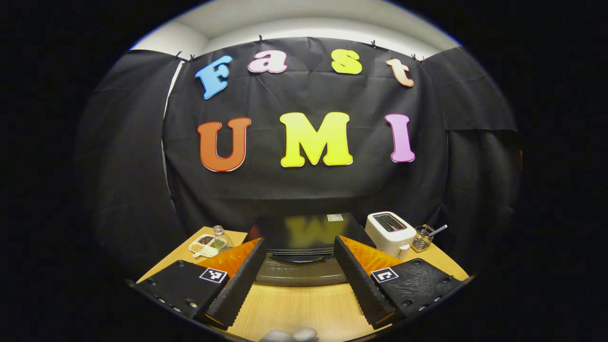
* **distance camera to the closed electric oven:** 29.4 centimeters
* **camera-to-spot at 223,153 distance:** 66.6 centimeters
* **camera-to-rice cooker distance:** No rice cooker in this image
